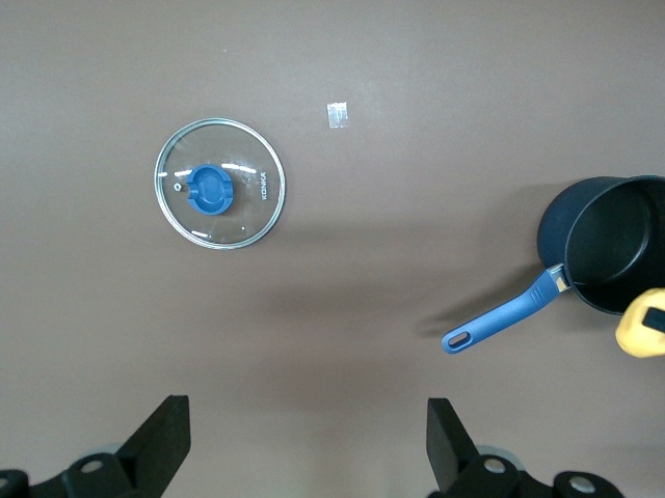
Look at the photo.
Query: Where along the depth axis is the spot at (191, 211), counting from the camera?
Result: 542 mm.
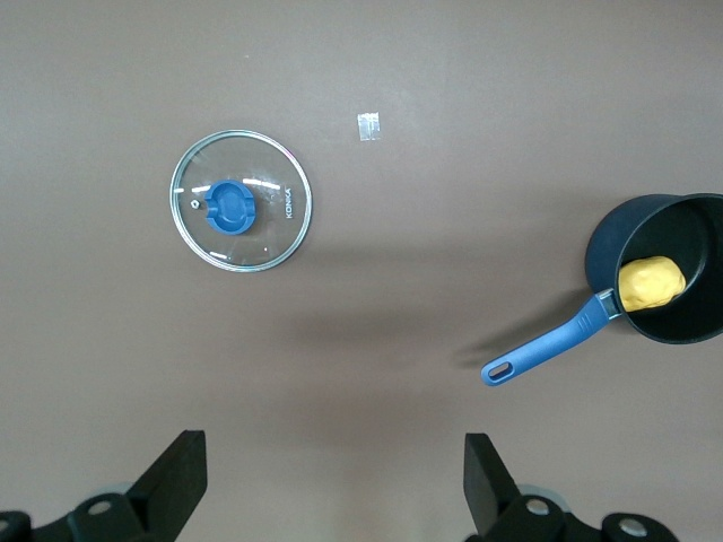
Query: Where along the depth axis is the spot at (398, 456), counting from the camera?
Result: 620 mm.
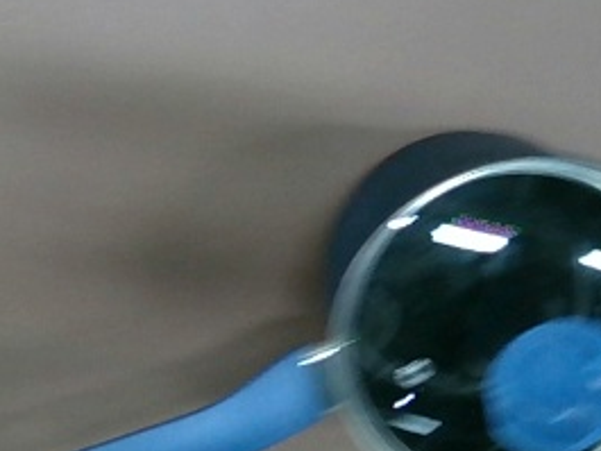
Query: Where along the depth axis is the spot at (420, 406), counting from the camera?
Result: 435 mm.
